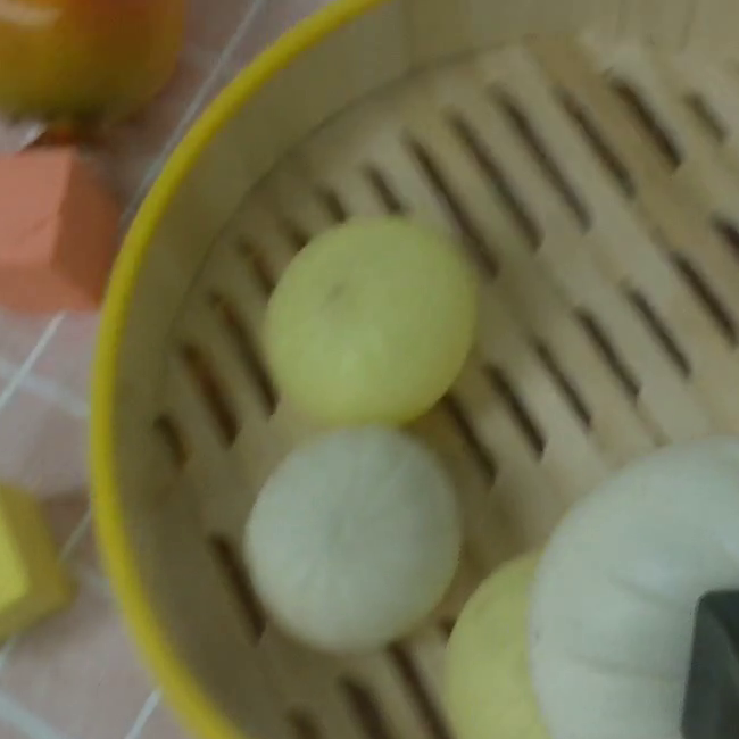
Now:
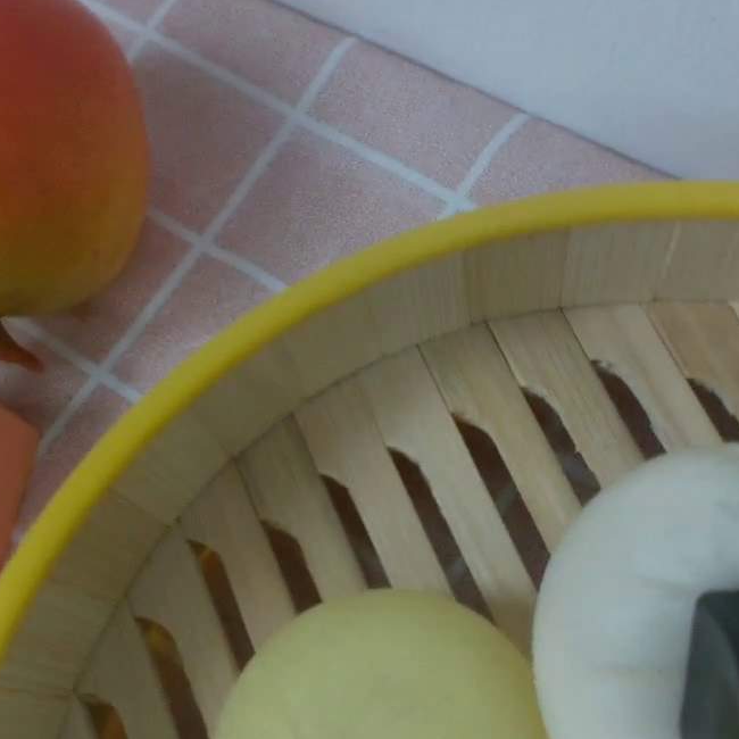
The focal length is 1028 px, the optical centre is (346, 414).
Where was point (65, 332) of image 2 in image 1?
[130, 137]
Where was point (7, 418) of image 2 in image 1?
[98, 193]
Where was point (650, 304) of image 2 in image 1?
[528, 45]
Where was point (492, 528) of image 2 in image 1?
[436, 201]
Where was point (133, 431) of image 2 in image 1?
[195, 136]
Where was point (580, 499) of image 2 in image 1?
[493, 178]
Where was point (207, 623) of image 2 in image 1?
[254, 290]
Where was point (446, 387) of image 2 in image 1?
[396, 119]
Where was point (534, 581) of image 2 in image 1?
[468, 232]
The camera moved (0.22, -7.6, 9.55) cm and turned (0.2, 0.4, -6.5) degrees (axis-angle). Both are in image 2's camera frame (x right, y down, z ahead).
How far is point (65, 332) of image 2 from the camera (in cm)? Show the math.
In image 1: (130, 137)
Lens distortion: small
With the camera's turn undone = (130, 137) rotated by (-0.2, -0.4, 6.5) degrees = (155, 117)
Parallax in y = 117 − 332 = -215 px
Pixels from centre = 117 − 414 = -297 px
Depth = (focal length × move down − pixels from centre × move ahead) / parallax = (1028 × (-7.6) − (-297) × 9.55) / (-215) = (-7812.8 − (-2836.35)) / (-215) = -4976.45 / (-215) = 23.1 cm
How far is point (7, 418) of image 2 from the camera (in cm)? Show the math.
In image 1: (98, 193)
Lens distortion: small
With the camera's turn undone = (98, 193) rotated by (-0.2, -0.4, 6.5) degrees = (117, 169)
Parallax in y = 169 − 418 = -249 px
Pixels from centre = 169 − 414 = -245 px
Depth = (focal length × move down − pixels from centre × move ahead) / parallax = (1028 × (-7.6) − (-245) × 9.55) / (-249) = (-7812.8 − (-2339.75)) / (-249) = -5473.05 / (-249) = 22.0 cm
